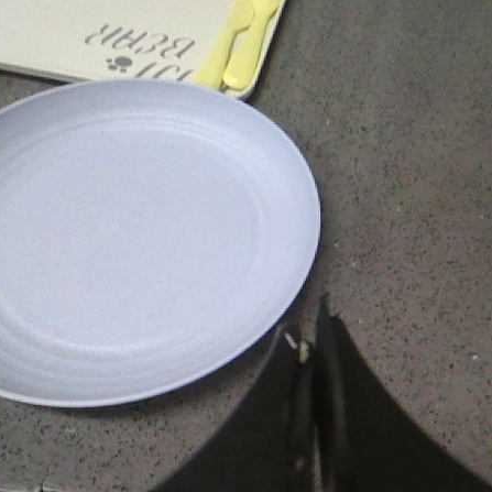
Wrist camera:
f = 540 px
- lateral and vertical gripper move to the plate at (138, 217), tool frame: 106 mm left, 48 mm down.
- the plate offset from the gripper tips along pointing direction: 216 mm.
